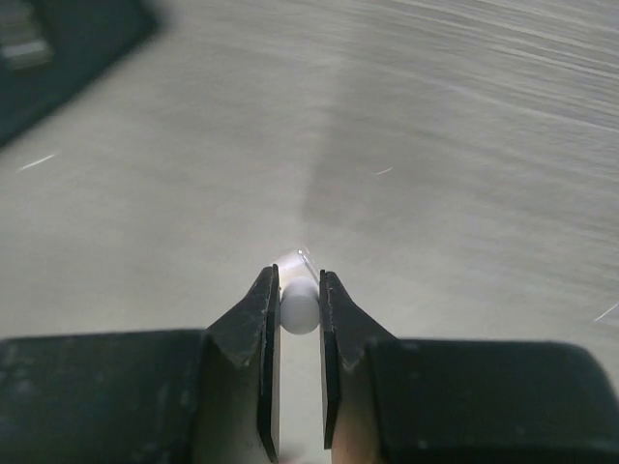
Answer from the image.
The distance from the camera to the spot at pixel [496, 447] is 0.03 metres.
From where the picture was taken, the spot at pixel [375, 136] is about 0.27 metres away.
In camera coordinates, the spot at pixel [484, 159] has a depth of 0.26 metres.
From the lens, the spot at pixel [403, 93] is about 0.26 metres away.
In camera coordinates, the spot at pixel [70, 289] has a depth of 0.30 metres.
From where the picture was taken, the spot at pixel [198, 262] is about 0.29 metres away.
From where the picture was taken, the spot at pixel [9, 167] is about 0.29 metres away.
